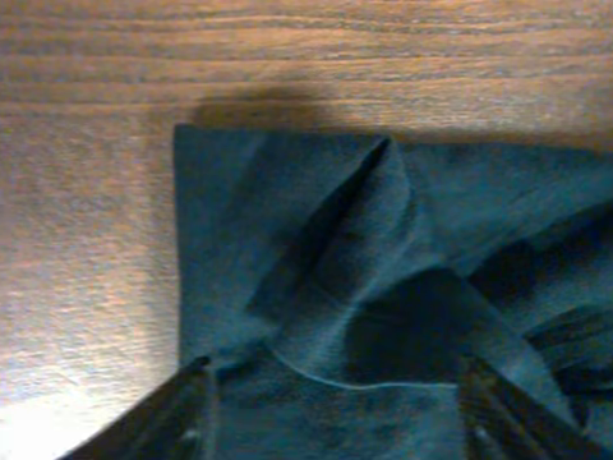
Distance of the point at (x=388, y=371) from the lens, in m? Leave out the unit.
0.128

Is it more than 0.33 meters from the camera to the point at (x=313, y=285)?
Nope.

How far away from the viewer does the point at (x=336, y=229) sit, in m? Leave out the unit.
0.130

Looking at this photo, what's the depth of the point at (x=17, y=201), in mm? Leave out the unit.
134

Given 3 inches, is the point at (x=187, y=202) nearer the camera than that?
Nope.

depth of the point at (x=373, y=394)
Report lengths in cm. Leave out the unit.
14.6

